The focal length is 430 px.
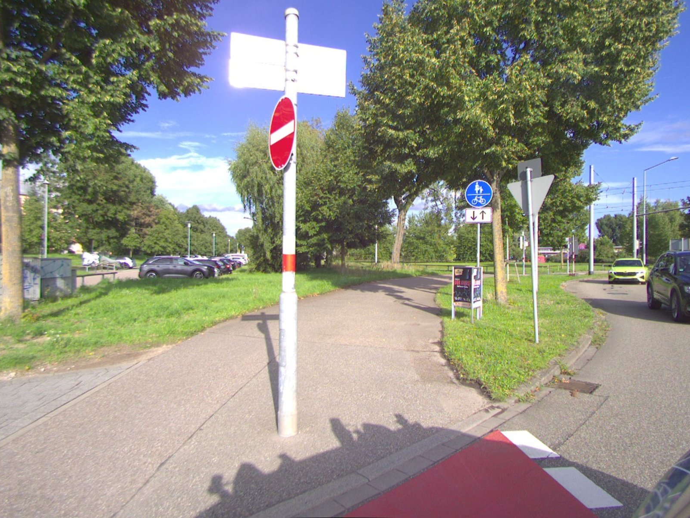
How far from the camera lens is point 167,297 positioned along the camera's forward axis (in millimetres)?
12182

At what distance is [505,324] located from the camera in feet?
28.0

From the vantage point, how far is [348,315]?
33.9ft

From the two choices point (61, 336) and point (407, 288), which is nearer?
point (61, 336)

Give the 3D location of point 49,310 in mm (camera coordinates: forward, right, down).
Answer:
(10449, -7227, 1200)

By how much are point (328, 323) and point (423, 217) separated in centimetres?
7221

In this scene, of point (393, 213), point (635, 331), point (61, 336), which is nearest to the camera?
point (61, 336)

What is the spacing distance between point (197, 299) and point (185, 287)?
16.3ft

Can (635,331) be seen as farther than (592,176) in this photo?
No

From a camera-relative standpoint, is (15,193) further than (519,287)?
No

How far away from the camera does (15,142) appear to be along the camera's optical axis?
806cm

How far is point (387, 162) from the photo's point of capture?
1046 cm

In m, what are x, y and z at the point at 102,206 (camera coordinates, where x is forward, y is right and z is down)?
(63.35, -36.00, -7.42)

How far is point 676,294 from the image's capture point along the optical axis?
34.4ft

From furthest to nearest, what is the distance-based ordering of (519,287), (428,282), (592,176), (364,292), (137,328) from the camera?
(592,176)
(428,282)
(519,287)
(364,292)
(137,328)

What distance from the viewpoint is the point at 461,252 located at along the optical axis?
255 ft

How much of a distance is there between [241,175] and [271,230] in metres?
6.16

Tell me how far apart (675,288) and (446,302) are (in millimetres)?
5475

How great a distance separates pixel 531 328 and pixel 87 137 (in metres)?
8.81

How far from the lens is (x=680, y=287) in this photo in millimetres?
10273

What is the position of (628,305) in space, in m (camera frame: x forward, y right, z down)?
(12.97, 8.55, 1.35)

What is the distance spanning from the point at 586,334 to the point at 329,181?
1799 centimetres

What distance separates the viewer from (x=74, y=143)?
288 inches
